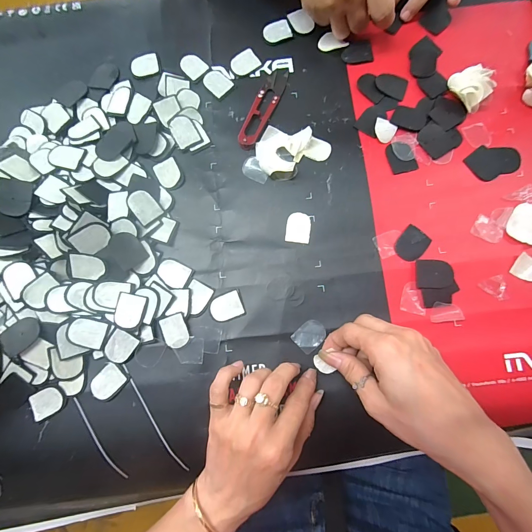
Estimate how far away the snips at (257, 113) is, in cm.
32.1
